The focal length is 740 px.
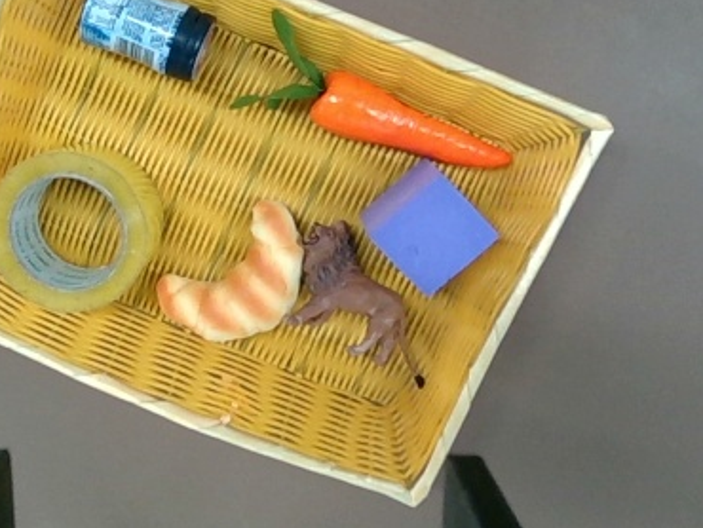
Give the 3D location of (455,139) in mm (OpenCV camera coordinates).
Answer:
(70, -86, 508)

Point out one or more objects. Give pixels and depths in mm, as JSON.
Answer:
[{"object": "croissant", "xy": [238, 285], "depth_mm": 515}]

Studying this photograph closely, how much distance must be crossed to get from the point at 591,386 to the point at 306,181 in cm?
26.5

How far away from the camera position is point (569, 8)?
50.9 centimetres

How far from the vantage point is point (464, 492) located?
5.45 inches

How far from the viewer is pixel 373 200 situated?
1.732 ft

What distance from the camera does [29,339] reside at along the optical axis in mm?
478

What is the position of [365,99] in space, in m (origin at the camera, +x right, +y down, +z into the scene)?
(0.009, -0.109, 0.484)

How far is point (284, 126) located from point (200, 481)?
11.40 inches

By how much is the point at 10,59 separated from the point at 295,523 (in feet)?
1.349

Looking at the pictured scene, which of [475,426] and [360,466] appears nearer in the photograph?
[360,466]

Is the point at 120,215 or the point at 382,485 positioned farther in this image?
the point at 382,485

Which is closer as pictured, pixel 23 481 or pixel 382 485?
pixel 382 485

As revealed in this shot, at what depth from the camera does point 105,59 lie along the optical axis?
0.499 metres

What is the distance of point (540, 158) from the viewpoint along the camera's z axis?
1.677 ft

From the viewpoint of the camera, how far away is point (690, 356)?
57.5cm

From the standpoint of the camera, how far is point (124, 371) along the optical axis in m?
0.496

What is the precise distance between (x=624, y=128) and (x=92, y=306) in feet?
1.291
